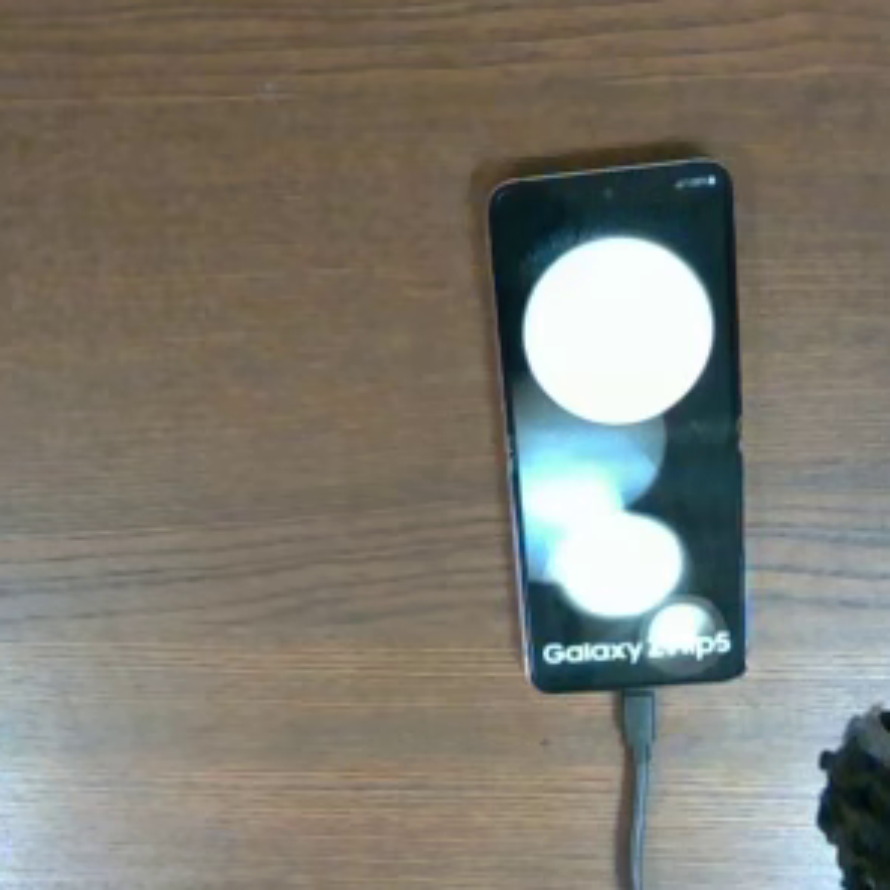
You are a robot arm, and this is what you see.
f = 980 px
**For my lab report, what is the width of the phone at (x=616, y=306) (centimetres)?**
7.1 cm.

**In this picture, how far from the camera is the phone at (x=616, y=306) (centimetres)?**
29.3 cm.

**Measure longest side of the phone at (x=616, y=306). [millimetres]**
163 mm.

